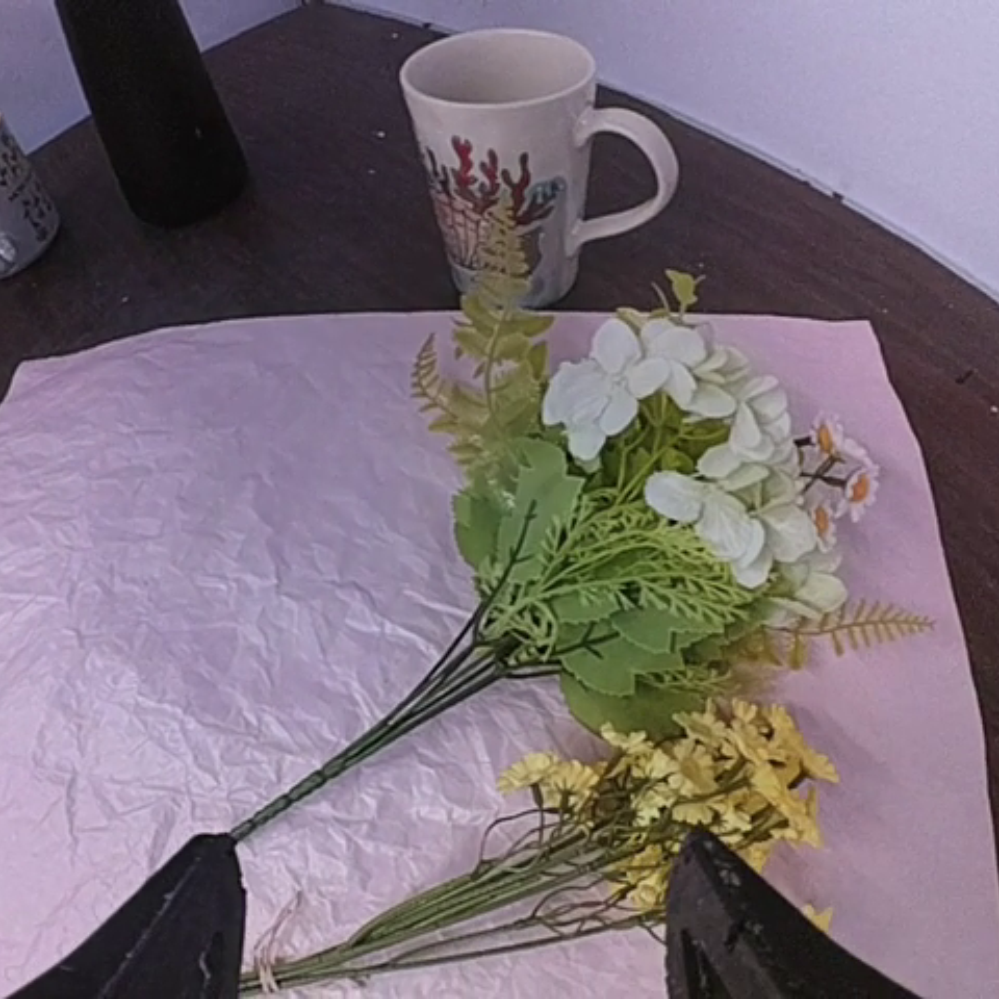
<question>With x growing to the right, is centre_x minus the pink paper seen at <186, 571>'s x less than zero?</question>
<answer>no</answer>
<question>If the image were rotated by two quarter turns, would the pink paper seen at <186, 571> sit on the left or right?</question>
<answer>right</answer>
